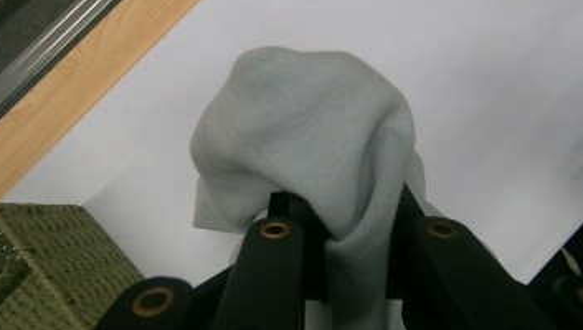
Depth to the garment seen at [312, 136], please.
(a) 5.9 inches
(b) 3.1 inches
b

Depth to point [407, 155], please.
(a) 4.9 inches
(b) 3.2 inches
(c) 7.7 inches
b

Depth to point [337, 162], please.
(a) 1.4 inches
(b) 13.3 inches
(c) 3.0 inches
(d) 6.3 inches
c

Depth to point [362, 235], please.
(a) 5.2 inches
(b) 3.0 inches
b

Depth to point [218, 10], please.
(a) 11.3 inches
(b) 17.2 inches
b

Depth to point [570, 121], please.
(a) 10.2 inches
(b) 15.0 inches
b

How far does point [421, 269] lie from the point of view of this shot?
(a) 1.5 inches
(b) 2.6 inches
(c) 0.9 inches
b

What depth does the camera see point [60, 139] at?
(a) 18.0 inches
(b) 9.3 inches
a

